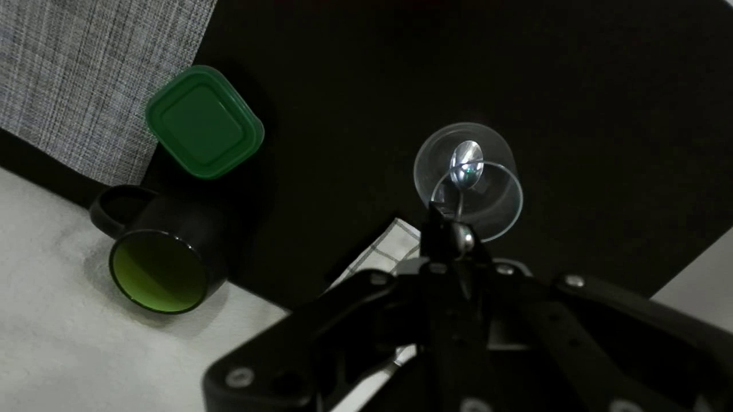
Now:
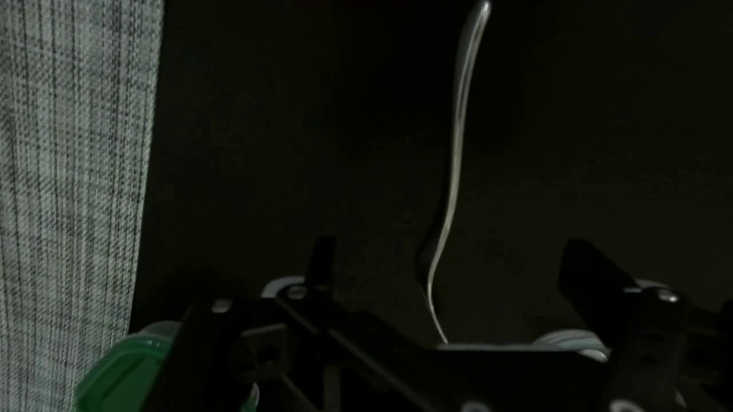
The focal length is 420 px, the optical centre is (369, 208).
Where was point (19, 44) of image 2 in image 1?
out of view
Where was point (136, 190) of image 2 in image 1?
out of view
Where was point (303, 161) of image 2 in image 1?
out of view
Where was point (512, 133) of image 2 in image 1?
out of view
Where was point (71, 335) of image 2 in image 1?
[145, 76]
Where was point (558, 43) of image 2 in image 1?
out of view
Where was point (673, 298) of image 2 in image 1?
on the gripper
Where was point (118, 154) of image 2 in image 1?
out of view
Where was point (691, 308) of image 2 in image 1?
on the gripper
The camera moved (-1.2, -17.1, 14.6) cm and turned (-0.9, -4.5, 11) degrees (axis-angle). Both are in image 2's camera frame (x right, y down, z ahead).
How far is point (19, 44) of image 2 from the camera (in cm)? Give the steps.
In image 1: out of view, so can't triangulate
Depth ≈ 18.8 cm
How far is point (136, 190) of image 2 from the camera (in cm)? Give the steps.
In image 1: out of view, so can't triangulate
Depth ≈ 22.0 cm
